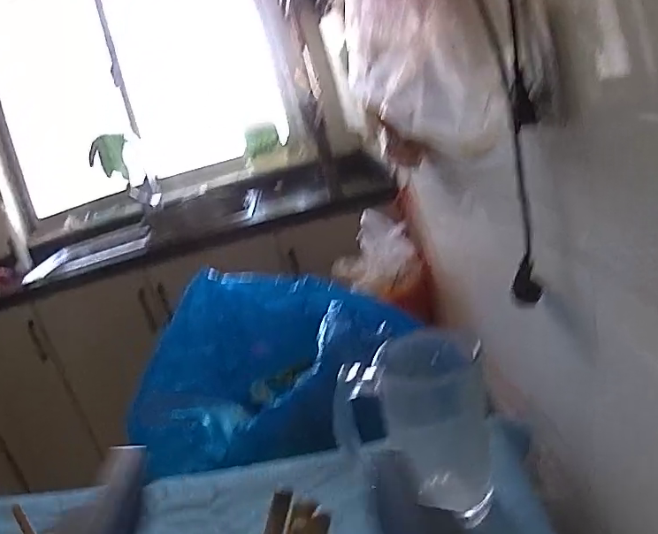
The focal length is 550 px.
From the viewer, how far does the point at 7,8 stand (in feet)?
5.666

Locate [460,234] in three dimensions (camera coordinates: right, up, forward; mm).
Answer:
(225, 57, 910)

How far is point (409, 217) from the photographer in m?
1.316

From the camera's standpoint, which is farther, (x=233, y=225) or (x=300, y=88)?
(x=300, y=88)

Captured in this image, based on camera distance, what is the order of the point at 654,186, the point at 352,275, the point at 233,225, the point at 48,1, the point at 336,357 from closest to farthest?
1. the point at 654,186
2. the point at 336,357
3. the point at 352,275
4. the point at 233,225
5. the point at 48,1

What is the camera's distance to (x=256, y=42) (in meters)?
1.860

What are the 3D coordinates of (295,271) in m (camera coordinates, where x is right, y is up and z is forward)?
(-0.088, -0.013, 1.442)

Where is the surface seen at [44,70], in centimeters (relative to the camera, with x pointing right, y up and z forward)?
(-107.8, 80.4, 182.0)

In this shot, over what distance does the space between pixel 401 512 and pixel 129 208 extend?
2.004m

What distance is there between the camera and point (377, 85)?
0.584 m

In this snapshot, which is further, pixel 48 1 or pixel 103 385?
pixel 48 1

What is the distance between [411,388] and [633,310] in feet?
0.691

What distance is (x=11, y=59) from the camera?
179.1cm

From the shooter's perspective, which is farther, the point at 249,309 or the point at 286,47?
the point at 286,47

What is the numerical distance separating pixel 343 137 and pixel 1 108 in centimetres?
136.1

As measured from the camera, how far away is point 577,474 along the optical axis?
563 mm

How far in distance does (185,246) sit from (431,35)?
99.8cm

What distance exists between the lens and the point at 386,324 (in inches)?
28.88

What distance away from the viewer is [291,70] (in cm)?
183.0

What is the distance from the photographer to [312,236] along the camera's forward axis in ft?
4.675

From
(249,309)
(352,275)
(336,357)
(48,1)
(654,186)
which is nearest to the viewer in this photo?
(654,186)

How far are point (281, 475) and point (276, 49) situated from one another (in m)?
1.637

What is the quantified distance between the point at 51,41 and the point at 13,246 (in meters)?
0.832
